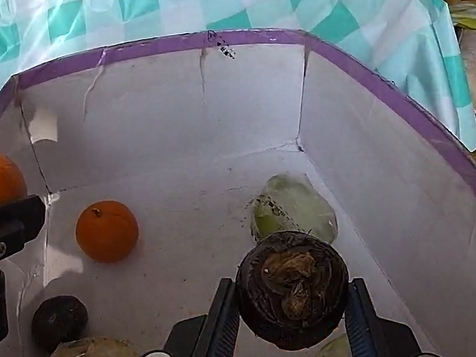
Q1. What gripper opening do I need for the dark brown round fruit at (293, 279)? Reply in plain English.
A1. Probably around 3.5 cm.

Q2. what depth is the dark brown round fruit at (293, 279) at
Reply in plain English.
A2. 11.1 cm from the camera.

